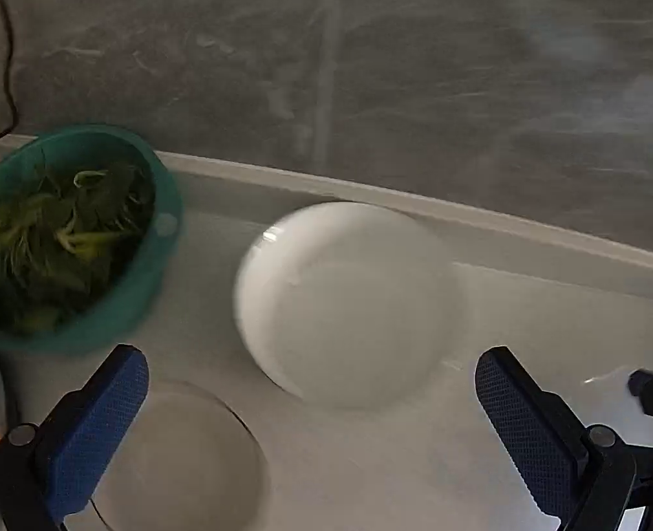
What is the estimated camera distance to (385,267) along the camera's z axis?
0.283 metres

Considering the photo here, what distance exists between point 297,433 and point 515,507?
0.161 meters

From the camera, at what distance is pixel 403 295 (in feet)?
0.911

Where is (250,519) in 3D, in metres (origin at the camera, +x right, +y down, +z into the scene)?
(-0.045, 0.156, 0.206)

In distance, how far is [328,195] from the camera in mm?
300

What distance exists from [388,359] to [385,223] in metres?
0.096

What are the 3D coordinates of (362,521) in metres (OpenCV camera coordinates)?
(0.023, 0.159, 0.210)

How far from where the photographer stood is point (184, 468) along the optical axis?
0.712 feet

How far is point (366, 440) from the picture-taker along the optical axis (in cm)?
23.7

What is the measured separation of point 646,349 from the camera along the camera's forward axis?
10.76 inches

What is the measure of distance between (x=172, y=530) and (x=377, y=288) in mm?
218

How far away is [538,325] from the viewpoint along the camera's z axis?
282 millimetres

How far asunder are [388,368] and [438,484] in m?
0.088

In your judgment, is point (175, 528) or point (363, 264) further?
point (363, 264)

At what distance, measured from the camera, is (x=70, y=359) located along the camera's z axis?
250 millimetres

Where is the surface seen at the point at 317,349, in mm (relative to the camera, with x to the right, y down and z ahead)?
(-6, 56, 264)

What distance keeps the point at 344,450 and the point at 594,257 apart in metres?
0.248

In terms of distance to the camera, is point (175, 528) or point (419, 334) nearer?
point (175, 528)

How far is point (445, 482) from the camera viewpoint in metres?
0.224

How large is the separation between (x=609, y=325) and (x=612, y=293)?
0.112ft
